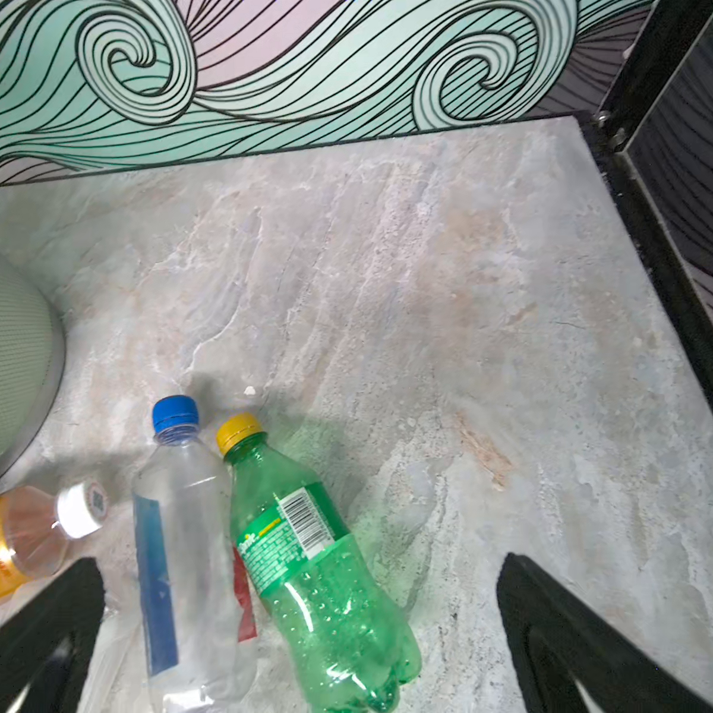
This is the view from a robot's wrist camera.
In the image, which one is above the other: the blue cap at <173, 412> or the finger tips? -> In the image, the blue cap at <173, 412> is above the finger tips.
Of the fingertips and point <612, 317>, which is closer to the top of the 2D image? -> Point <612, 317> is closer to the top edge than the fingertips.
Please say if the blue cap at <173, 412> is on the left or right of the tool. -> Looks like left.
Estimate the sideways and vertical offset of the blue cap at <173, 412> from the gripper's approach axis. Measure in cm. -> It's 8.1 cm left and 6.8 cm down.
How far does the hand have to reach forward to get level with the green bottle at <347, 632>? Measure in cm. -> 5.9 cm along the approach axis.
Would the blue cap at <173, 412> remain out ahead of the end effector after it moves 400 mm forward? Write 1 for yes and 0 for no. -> 0
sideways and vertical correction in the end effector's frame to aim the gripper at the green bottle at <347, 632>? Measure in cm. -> Shift 2.7 cm right and 12.2 cm down.
